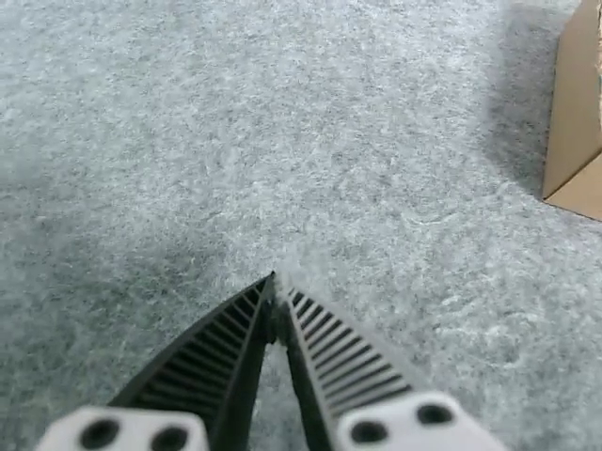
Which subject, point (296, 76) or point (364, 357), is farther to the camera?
point (296, 76)

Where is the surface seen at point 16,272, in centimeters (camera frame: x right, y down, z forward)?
(-13.1, 2.2, 19.6)

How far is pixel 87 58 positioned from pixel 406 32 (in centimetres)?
20.7

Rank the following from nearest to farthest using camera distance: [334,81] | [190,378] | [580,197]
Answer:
[190,378], [580,197], [334,81]

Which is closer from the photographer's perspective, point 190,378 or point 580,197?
point 190,378

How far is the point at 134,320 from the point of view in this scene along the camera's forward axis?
0.619 feet

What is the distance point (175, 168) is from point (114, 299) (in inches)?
2.93

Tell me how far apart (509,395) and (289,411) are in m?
0.095

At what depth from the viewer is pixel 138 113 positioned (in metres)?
0.243

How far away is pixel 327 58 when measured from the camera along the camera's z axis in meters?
0.272

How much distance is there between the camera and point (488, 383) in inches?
7.25

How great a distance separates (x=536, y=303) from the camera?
20.2 cm

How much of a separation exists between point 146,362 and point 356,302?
0.096 m

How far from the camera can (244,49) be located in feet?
0.892

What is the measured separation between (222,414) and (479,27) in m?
0.310

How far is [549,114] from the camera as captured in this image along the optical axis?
262mm

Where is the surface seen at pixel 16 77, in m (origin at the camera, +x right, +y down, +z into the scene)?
(-0.168, -0.088, 0.250)

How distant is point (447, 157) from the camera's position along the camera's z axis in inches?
9.47

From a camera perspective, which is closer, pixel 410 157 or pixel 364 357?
pixel 364 357

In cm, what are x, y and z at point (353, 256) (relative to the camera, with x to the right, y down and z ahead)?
(2.6, 1.5, 20.9)

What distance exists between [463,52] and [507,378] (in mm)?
207

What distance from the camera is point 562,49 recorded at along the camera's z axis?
278mm

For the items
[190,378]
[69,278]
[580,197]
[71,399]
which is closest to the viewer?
[190,378]
